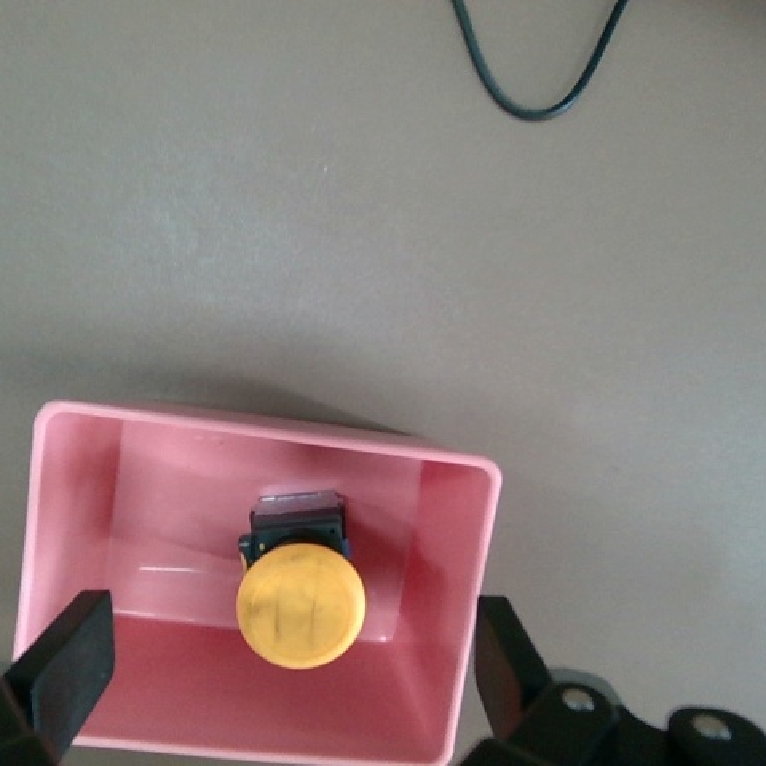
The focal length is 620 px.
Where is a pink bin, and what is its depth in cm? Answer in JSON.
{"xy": [142, 493], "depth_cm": 25.5}
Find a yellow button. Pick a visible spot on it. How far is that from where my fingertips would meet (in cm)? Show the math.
Where the fingertips would meet: at (300, 610), depth ≈ 16.4 cm
Yellow button: at (302, 591), depth ≈ 18.3 cm
Ahead = object depth − fingertip depth = 18.3 − 16.4 = 1.9 cm
Right of the fingertips ≈ -0.1 cm
Down from the fingertips ≈ 0.1 cm
Total distance = √(ahead² + right² + down²) = √(1.9² + (-0.1)² + 0.1²) = 1.9 cm
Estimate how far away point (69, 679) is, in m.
0.125
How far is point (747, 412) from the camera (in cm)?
27.5
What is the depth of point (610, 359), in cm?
26.7
